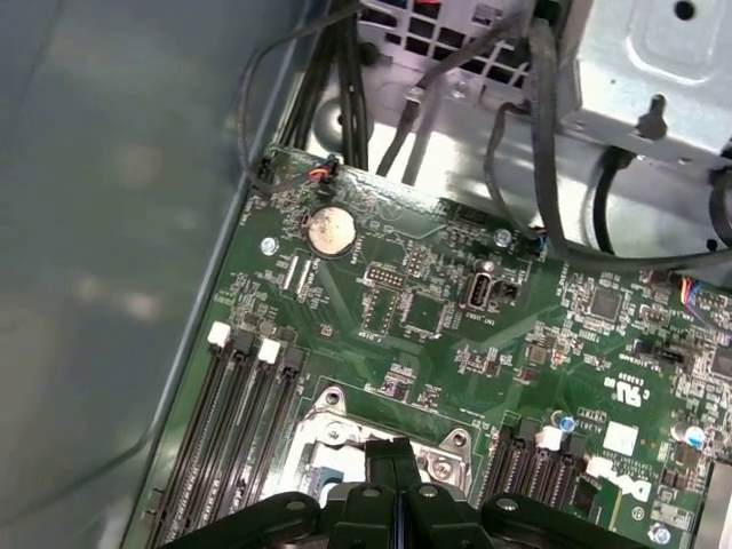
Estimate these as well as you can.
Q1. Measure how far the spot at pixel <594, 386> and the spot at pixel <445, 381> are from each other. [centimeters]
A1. 6.4 centimeters

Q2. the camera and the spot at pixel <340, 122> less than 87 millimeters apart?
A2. no

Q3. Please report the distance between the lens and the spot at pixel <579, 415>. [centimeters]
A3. 19.3 centimeters

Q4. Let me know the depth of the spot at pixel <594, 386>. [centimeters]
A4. 19.4 centimeters

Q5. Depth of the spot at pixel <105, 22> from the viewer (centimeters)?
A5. 8.8 centimeters

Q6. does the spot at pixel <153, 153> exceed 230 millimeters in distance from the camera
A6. no

